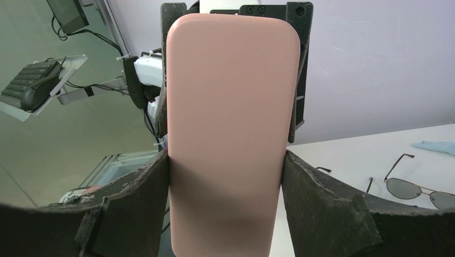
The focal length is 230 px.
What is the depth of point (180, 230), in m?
0.146
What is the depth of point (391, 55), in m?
0.668
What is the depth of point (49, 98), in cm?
49.7
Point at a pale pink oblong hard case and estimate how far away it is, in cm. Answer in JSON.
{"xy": [233, 53], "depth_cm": 11.1}
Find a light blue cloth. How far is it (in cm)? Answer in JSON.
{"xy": [438, 146], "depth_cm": 60.4}
